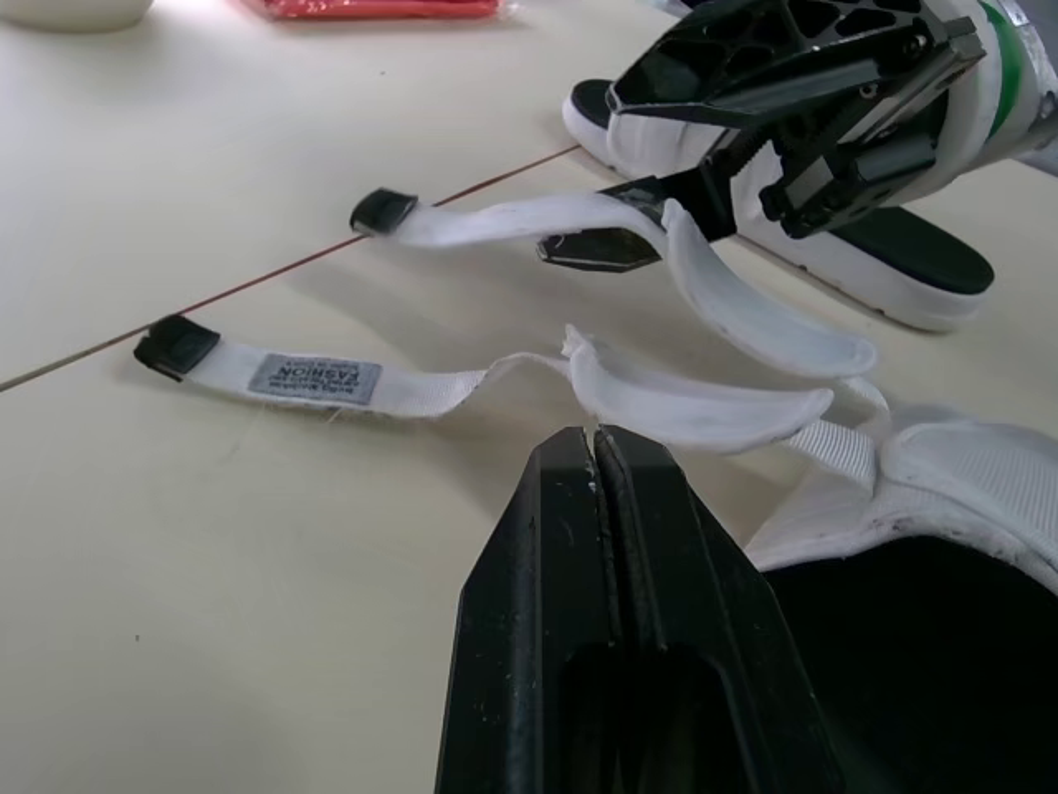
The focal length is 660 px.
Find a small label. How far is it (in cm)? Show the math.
Pixel: (285, 376)
Opposite edges: (256, 372), (373, 385)
Apparent span = √((373 - 256)² + (385 - 372)²) = 118 px
Real span ≈ 3.5 cm
Depth = focal length × real span / apparent span = 660 × 3.5 / 118 = 19.6 cm
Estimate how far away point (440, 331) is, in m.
0.228
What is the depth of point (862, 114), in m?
0.167
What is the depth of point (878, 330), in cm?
30.6
